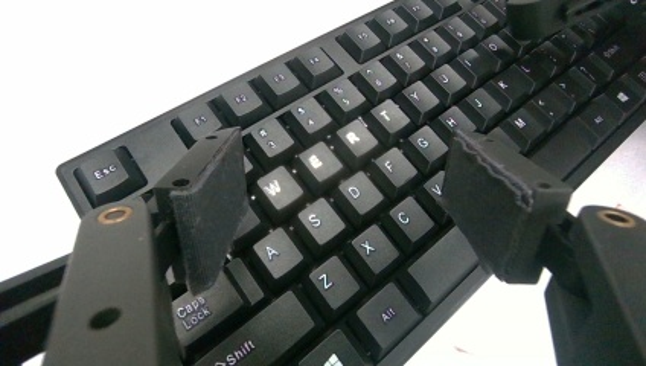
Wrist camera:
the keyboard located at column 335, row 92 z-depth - 142 mm
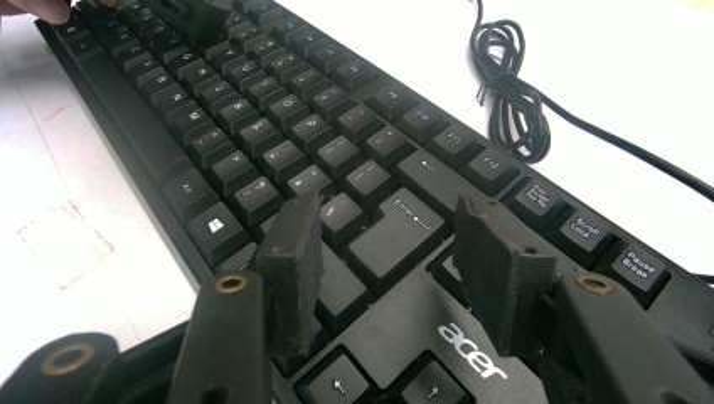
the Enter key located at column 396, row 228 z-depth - 133 mm
